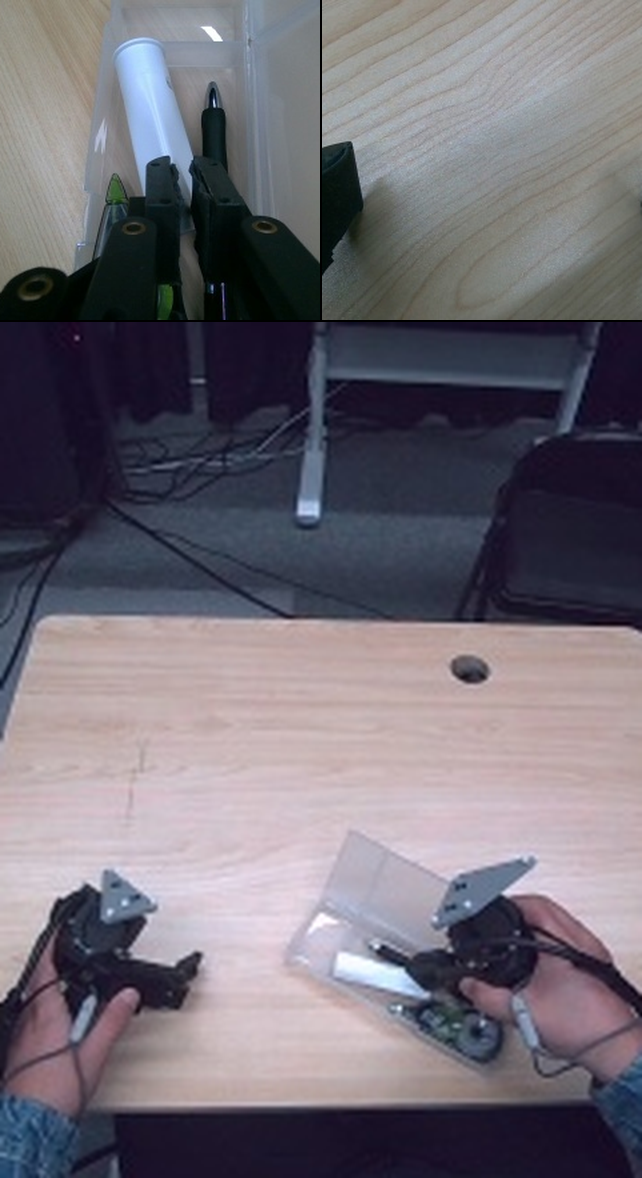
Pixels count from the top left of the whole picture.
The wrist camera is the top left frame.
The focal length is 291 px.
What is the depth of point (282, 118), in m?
0.146
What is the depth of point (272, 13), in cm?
16.3
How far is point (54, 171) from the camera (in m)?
0.147
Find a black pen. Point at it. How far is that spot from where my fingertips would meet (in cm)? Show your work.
Where the fingertips would meet: at (181, 176), depth: about 11.2 cm
Black pen: at (214, 131), depth: about 13.6 cm
Forward = object depth - fingertip depth = 13.6 - 11.2 = 2.4 cm
Right of the fingertips: about 1.7 cm
Down from the fingertips: about -2.0 cm
Total distance = sqrt(forward^2 + right^2 + down^2) = sqrt(2.4^2 + 1.7^2 + (-2.0)^2) = 3.6 cm
